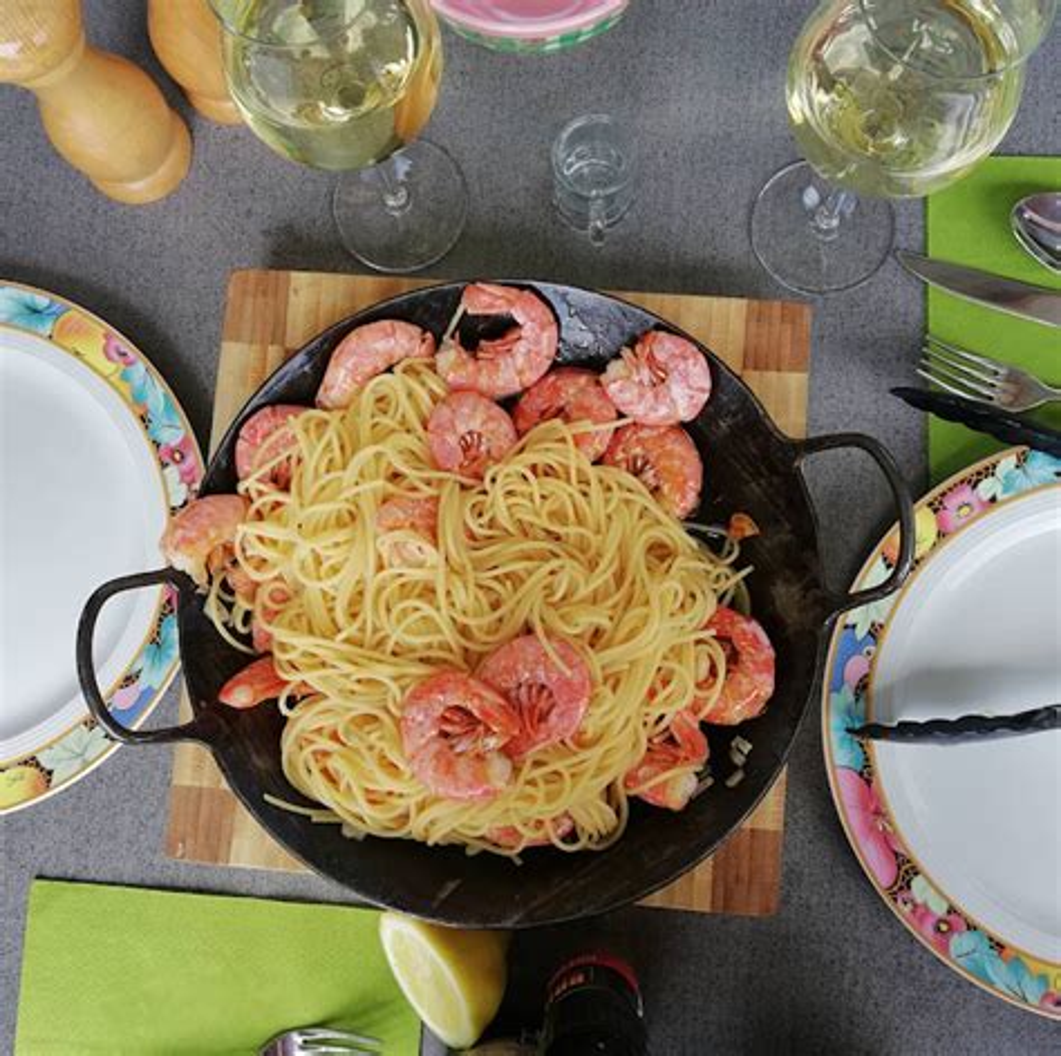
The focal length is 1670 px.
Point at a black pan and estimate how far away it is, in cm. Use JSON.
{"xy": [650, 833], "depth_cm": 72.6}
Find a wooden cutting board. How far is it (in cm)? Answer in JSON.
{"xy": [332, 298], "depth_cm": 82.1}
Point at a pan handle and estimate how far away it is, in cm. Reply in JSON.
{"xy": [903, 508], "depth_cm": 69.4}
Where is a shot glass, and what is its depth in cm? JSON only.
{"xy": [594, 175], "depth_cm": 83.6}
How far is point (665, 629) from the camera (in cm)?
73.5
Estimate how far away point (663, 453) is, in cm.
75.8
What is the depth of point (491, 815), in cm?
72.0
